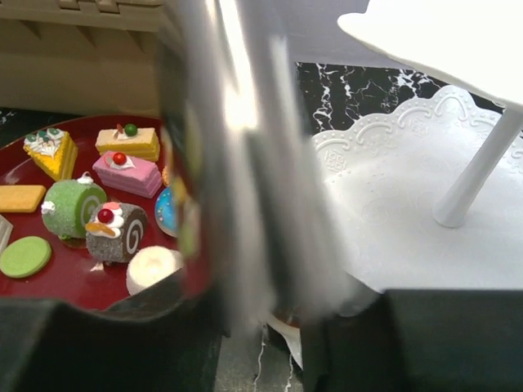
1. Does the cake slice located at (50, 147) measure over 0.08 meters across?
nope
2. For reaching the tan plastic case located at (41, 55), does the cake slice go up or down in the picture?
up
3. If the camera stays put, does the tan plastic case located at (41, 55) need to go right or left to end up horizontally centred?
right
